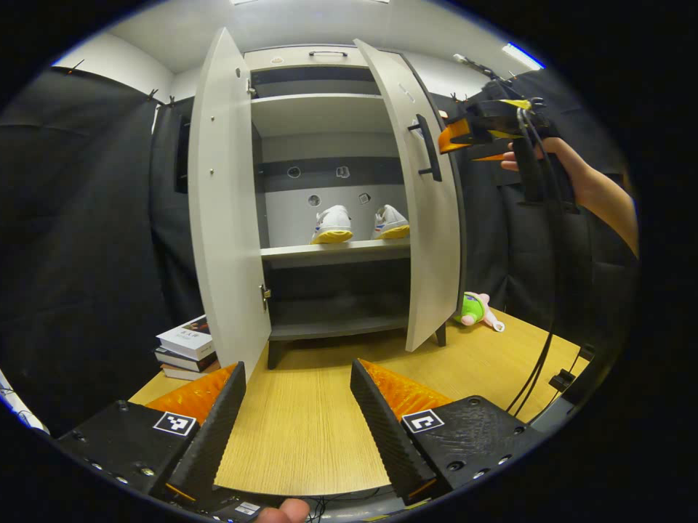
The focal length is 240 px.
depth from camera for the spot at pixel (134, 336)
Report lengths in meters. 0.524 m.
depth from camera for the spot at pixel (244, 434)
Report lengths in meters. 0.264 m.
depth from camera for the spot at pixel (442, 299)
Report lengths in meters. 0.428 m.
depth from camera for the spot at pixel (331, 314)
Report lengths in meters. 0.567 m.
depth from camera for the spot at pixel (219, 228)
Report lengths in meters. 0.258 m.
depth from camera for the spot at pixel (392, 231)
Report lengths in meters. 0.456 m.
